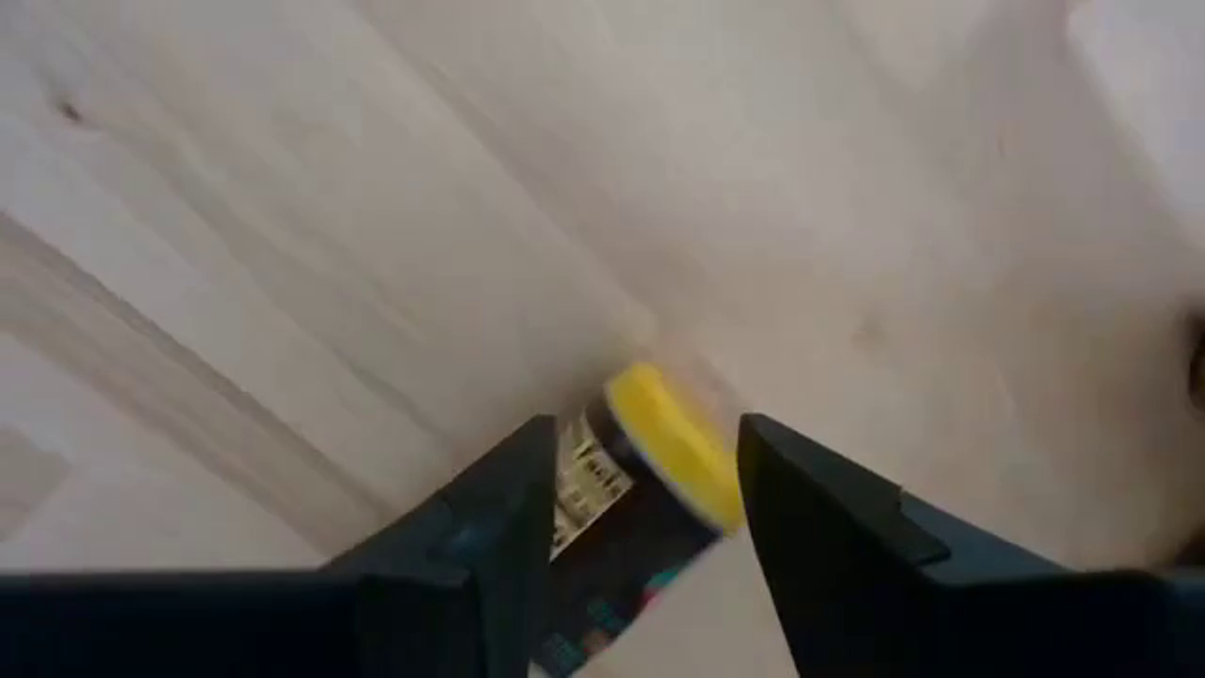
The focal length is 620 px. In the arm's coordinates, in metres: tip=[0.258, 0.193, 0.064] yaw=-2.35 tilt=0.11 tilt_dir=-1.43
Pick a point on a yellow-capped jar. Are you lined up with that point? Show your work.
Yellow-capped jar: pixel (641, 469)
Where the gripper would land: (634, 370)
Offset right in the image ≈ 0.000 m
Offset up in the image ≈ -0.018 m
Image right, in the arm's axes = (cos(yaw), sin(yaw)) = (cos(-2.35), sin(-2.35)) = (-0.703, -0.711)
Image up, in the arm's axes = (-sin(yaw), cos(yaw)) = (0.711, -0.703)
Move = offset right × image right + offset up × image up = 0.000 × (-0.703, -0.711) + (-0.018) × (0.711, -0.703) = (-0.013, 0.013) m
New position = tip + move = (0.258, 0.193) + (-0.013, 0.013) = (0.245, 0.206) m
Length of the move = √((-0.013)² + 0.013²) = 0.018 m
Lined up (within 0.02 m)? 0.018 < 0.02, so yes
